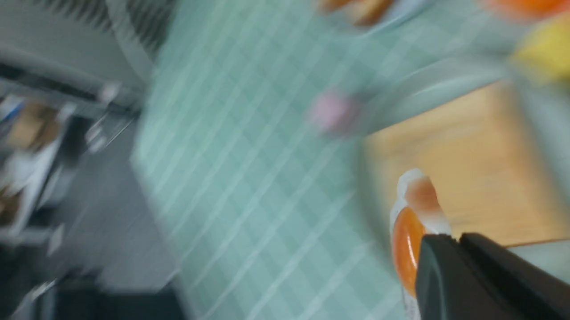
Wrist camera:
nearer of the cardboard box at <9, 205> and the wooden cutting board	wooden cutting board
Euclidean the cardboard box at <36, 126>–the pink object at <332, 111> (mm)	2298
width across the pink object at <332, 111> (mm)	43
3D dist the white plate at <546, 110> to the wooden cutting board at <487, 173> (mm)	57
